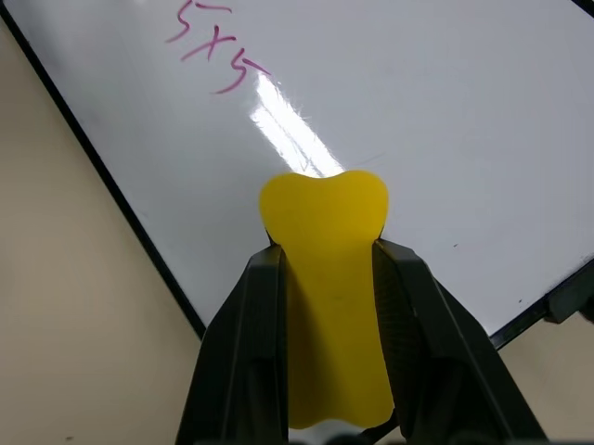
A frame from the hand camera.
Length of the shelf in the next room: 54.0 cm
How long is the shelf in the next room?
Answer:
The shelf in the next room is 54.0 cm long.
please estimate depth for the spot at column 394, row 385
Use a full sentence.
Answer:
The camera depth at the spot at column 394, row 385 is 7.8 cm.
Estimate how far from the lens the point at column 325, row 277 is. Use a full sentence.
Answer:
Seen from the camera, the point at column 325, row 277 lies at a depth of 9.6 cm.
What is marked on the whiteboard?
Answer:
It has handwritten pink marks that look like two 5s with an x between them.
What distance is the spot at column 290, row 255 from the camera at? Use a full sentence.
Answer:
The distance from the camera to the spot at column 290, row 255 is 9.8 cm.
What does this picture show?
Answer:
A gripper with dark fingers is holding a yellow object in front of a whiteboard with some pink writing on it.
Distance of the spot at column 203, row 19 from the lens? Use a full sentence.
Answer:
In this image, the depth of the spot at column 203, row 19 is roughly 18.5 cm.
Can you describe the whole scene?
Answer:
A black-fingered gripper holds a smooth yellow object with rounded corners in front of a whiteboard. The board looks tilted, has a dark frame, and shows pink handwriting and a bright reflection. A plain beige surface can be seen beyond the board.
